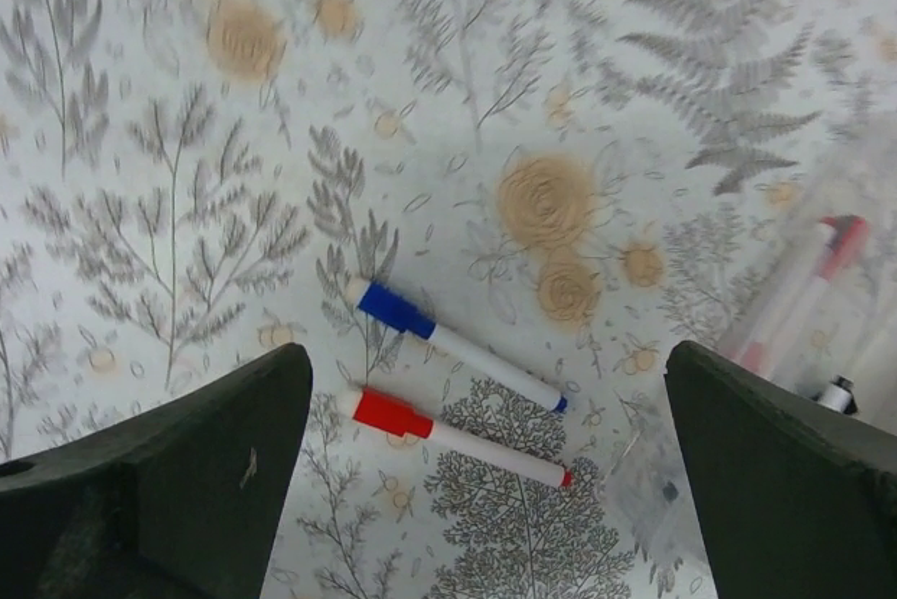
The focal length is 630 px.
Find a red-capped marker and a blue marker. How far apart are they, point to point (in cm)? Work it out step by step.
Red-capped marker: at (379, 410), depth ≈ 26.3 cm
Blue marker: at (371, 298), depth ≈ 25.8 cm
Offset in the image plane ≈ 4.8 cm
Depth offset = 26.3 − 25.8 = 0.5 cm
Distance = √(offset in the image plane² + depth offset²) = √(4.8² + 0.5²) = 4.8 cm
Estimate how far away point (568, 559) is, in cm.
30.0
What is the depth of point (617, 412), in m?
0.30
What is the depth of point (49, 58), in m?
0.23
